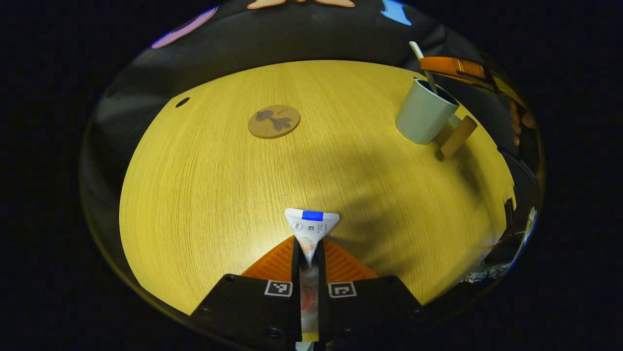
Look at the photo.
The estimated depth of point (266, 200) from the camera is 0.163 meters.
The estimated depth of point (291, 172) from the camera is 0.179 meters.
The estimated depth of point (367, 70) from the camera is 0.383 meters.
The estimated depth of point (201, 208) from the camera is 0.156 meters.
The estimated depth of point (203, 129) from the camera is 0.226 meters.
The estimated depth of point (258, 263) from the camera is 0.092 meters.
